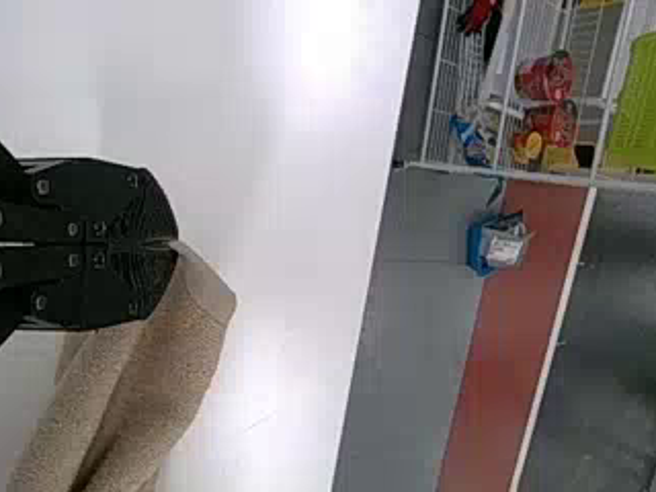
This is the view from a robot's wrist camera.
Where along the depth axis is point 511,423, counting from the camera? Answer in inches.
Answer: 102.2 inches
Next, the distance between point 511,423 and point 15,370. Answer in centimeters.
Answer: 280.3 centimeters
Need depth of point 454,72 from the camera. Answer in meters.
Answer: 1.518 meters
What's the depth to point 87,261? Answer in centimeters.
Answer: 15.1 centimeters
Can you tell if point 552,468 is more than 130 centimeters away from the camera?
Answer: Yes
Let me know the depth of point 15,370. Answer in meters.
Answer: 0.298 meters
